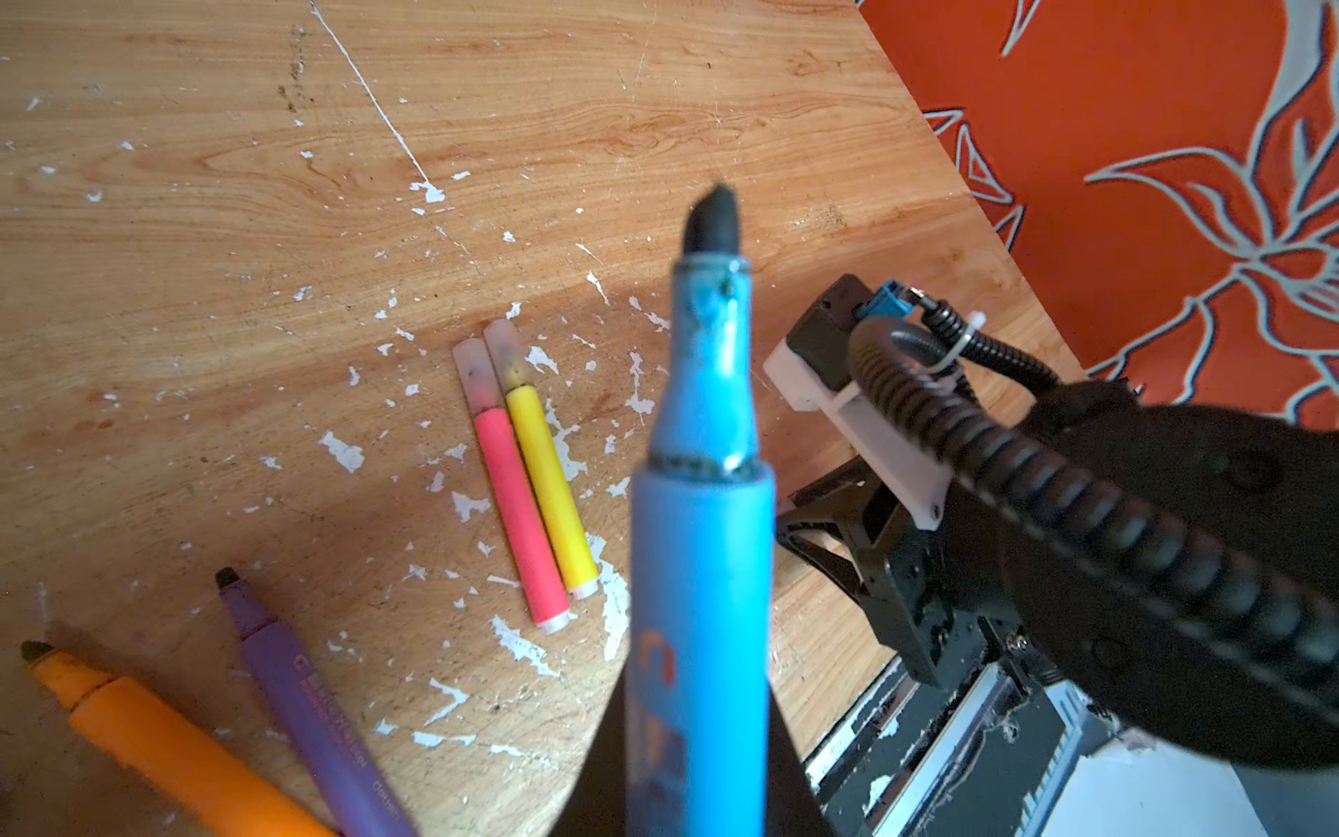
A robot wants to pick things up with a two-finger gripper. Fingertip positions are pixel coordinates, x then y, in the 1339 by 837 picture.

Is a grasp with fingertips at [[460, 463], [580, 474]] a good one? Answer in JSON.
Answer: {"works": false, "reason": "blocked"}

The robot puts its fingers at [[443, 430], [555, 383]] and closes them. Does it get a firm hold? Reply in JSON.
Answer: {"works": true}

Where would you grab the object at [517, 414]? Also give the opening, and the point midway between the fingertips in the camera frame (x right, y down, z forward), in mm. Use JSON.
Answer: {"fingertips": [[446, 486], [581, 428]], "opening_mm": 69, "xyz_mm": [-80, 24, 231]}

